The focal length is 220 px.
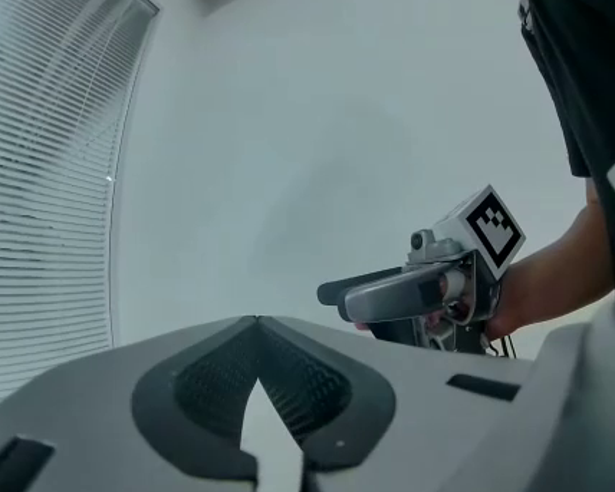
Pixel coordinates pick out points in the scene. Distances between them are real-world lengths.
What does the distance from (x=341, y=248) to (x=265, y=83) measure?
0.684 meters

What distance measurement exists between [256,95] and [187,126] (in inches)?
14.34

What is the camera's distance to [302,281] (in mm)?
666

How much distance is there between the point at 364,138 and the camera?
60.7cm

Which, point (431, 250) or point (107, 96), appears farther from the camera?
point (107, 96)

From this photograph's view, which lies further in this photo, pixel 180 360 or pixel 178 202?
pixel 178 202

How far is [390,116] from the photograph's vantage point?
1.912 ft

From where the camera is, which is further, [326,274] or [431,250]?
[326,274]

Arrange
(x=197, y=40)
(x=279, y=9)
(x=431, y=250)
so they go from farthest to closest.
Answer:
(x=197, y=40), (x=279, y=9), (x=431, y=250)

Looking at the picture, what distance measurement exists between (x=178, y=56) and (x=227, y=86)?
431 millimetres

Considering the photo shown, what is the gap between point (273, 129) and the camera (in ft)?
2.226

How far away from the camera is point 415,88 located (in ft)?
1.822

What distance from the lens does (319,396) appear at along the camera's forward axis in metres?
0.075

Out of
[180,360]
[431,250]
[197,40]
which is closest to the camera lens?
[180,360]

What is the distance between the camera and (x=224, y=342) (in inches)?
3.36

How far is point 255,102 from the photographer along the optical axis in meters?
0.696

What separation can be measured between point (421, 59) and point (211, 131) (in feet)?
2.731

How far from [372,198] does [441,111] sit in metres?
0.348

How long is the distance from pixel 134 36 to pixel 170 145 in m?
0.558

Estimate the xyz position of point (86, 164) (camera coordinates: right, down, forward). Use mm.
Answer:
(-679, -234, 426)

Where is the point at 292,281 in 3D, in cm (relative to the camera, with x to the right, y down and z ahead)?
(-4.5, 11.1, 67.4)

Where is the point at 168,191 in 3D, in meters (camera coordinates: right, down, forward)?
(-0.570, -0.215, 0.757)

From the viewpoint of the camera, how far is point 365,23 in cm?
58.0
